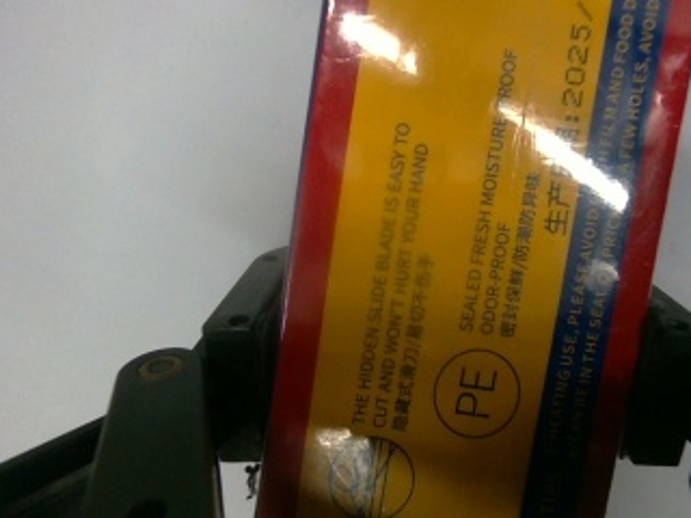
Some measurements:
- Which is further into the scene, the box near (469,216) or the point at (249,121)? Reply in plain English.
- Comparing how far the box near (469,216) and the point at (249,121) are from the camera, the farther is the point at (249,121).
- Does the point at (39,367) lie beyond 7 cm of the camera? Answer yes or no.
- Yes
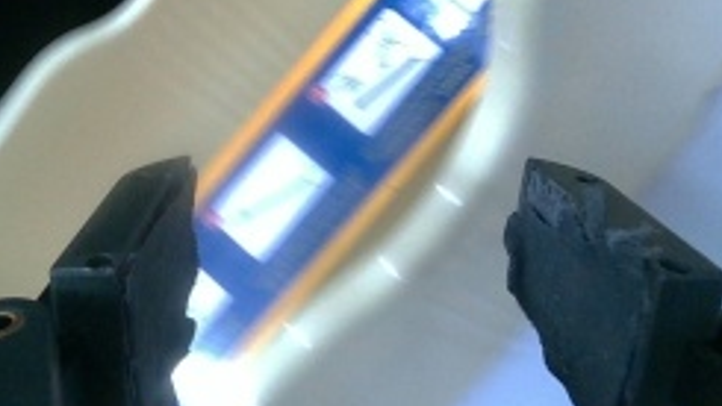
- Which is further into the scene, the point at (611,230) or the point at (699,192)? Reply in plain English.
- Comparing how far the point at (611,230) and the point at (699,192) are from the camera, the farther is the point at (699,192).
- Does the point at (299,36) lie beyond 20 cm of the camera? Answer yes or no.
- Yes
